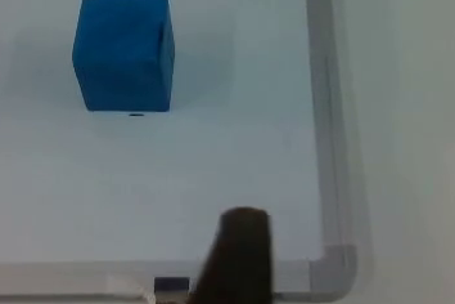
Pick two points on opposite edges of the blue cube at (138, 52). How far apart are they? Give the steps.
Physical size ~ 5.8 cm
Edge pixels: (73, 51), (174, 54)
Apparent size = sqrt((174 - 73)**2 + (54 - 51)**2) = 101 px
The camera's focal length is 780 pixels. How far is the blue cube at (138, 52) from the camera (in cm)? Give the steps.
Distance from the camera = focal length * physical size / apparent size = 780 * 5.8 / 101 = 44.8 cm
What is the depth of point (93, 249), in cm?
39.6
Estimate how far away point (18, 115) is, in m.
0.451
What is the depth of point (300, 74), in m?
0.463
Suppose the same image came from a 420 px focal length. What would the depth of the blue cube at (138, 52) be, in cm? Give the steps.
Distance from the camera = focal length * physical size / apparent size = 420 * 5.8 / 101 = 24.1 cm
